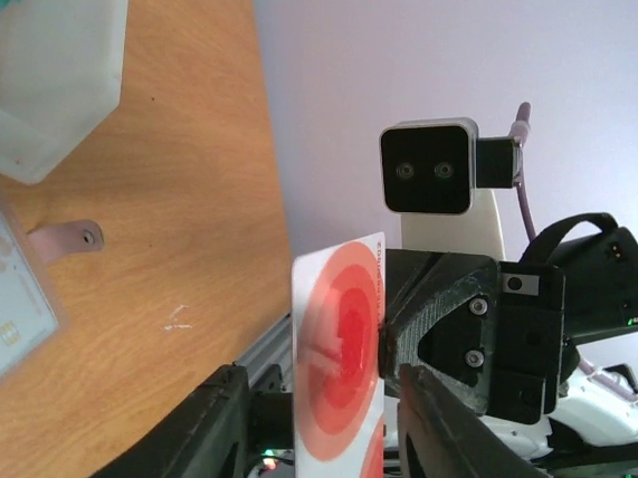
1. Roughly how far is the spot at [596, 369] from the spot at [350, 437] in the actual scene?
Approx. 37.5 cm
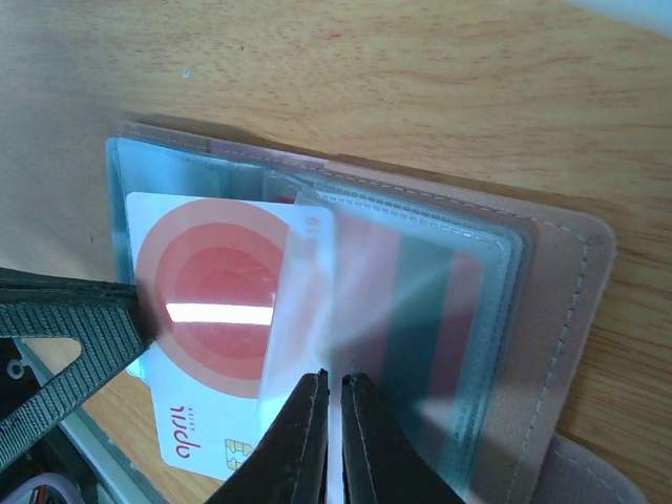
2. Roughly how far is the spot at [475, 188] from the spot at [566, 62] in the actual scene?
Approx. 2.4 cm
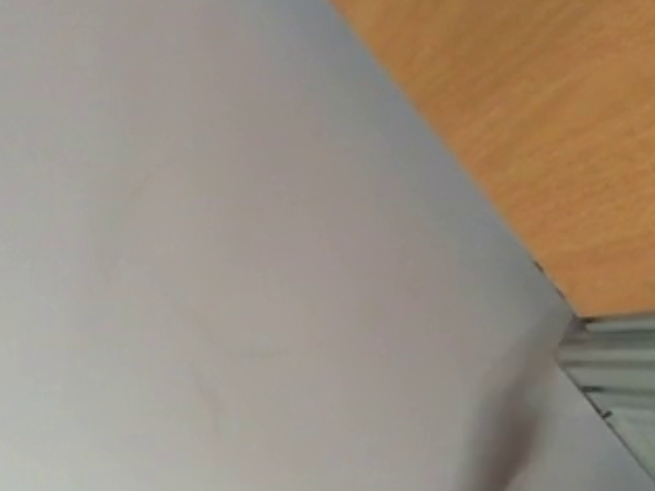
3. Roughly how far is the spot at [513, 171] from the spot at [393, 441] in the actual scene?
Approx. 24.5 cm
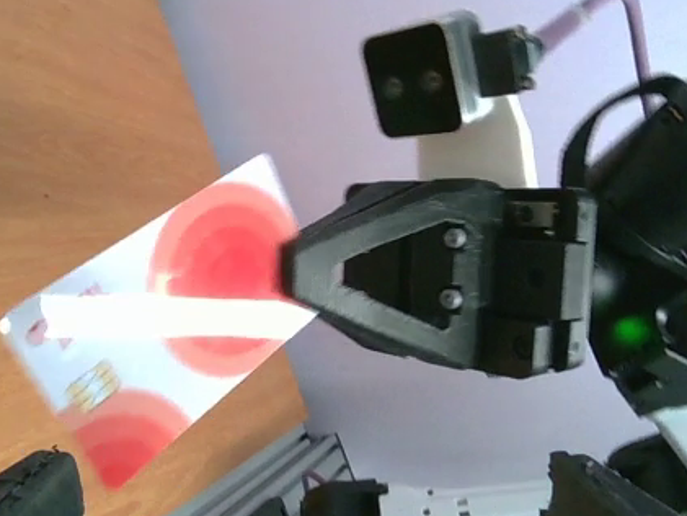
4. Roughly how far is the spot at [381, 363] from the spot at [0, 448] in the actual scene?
Approx. 52.1 cm
